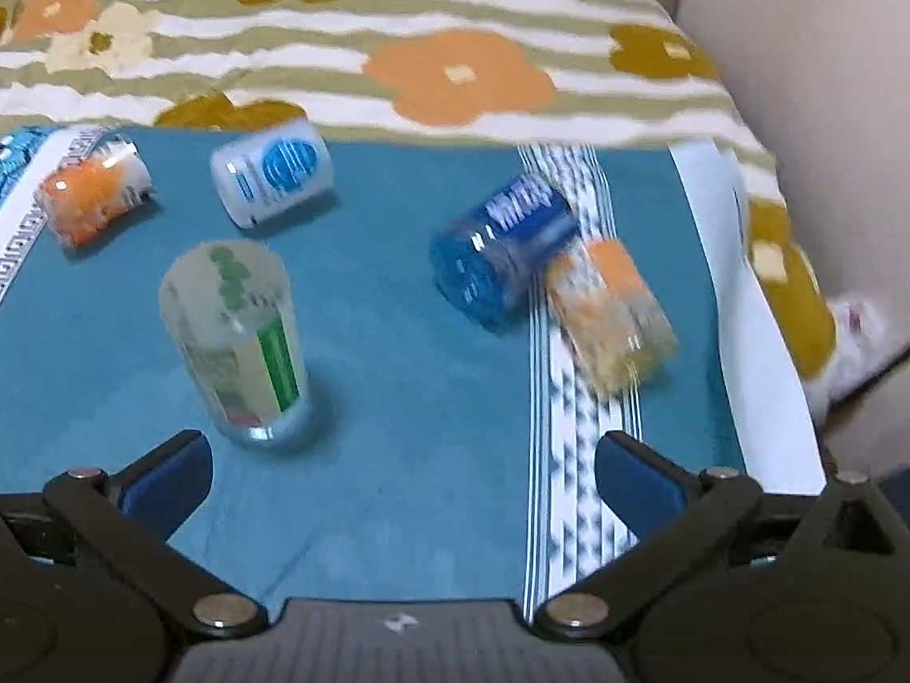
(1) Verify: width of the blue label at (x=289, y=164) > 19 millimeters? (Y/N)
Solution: Y
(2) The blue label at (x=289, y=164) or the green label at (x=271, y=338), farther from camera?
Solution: the blue label
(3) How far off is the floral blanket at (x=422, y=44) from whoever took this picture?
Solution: 891 millimeters
